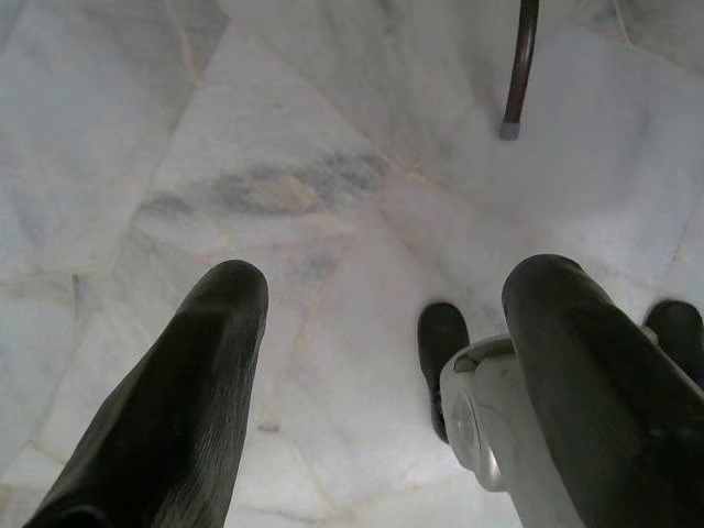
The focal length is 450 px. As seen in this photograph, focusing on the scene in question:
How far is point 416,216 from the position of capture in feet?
2.031

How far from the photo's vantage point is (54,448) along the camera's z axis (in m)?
0.664

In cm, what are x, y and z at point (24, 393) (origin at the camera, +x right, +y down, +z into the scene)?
(-49.7, 19.5, 67.1)

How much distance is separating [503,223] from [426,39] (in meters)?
0.277

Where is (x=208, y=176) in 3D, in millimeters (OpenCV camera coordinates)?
(-212, -124, 646)

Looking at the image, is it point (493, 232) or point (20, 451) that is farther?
point (20, 451)

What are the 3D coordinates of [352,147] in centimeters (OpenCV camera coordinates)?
(-0.5, -16.0, 62.8)

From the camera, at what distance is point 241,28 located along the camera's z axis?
64.6 cm

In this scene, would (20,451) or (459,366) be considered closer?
(459,366)

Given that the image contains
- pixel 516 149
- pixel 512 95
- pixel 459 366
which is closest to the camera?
pixel 459 366

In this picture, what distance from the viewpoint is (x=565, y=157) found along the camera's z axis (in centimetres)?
60.7

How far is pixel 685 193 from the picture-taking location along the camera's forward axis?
1.969 feet

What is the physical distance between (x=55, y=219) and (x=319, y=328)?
431 millimetres

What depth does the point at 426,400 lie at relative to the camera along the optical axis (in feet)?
2.021

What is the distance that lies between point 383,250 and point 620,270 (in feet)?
1.056

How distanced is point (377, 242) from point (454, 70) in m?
0.259

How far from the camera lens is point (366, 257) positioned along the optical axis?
624 mm

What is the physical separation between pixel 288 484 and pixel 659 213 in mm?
630

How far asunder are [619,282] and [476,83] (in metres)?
0.333

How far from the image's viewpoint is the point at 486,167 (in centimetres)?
61.3

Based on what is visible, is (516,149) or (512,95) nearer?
(512,95)

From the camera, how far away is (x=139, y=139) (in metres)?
0.658

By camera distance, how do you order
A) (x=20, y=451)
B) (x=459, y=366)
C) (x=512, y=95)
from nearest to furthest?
(x=459, y=366) → (x=512, y=95) → (x=20, y=451)
